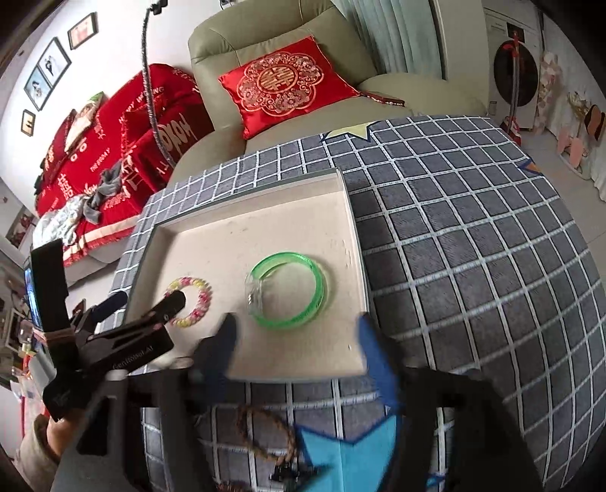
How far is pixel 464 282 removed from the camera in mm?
169

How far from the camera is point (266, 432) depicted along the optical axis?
15.7 cm

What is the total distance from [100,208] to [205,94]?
32.62 inches

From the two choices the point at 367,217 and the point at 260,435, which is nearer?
the point at 260,435

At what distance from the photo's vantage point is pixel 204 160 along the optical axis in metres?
0.602

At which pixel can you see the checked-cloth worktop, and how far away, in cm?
(454, 226), 19.8 cm

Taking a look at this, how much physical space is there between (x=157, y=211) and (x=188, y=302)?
0.277 m

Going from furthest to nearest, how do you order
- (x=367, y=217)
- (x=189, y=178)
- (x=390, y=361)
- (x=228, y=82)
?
1. (x=228, y=82)
2. (x=189, y=178)
3. (x=367, y=217)
4. (x=390, y=361)

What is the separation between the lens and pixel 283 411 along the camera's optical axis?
164 millimetres

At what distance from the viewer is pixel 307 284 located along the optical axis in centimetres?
21.8

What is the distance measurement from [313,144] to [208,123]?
1093mm

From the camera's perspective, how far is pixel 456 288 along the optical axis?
0.169m

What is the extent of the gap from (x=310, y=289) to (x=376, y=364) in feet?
0.424

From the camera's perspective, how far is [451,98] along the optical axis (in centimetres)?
42.4

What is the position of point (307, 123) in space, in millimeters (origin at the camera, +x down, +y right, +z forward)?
(-388, 32, 593)

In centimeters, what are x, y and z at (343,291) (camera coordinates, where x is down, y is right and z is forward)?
(2.9, 4.2, 20.4)

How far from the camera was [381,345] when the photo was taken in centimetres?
9.0

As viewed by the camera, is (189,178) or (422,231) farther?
(189,178)
